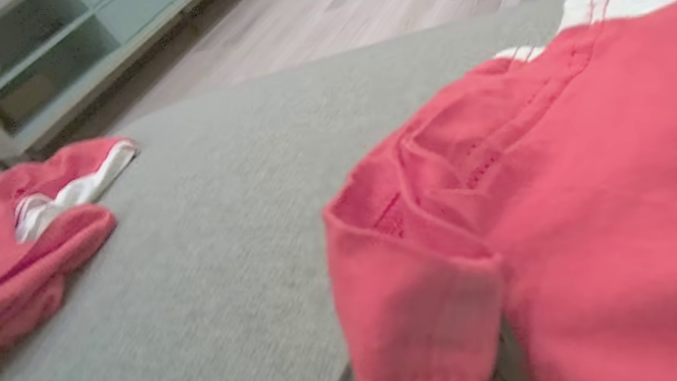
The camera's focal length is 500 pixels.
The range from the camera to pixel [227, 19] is 2.396 m.
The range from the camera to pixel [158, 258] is 0.273 m.
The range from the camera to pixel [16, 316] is 0.283 m.
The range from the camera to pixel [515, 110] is 0.144 m.
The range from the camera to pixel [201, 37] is 2.405 m.
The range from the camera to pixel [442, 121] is 0.143 m.
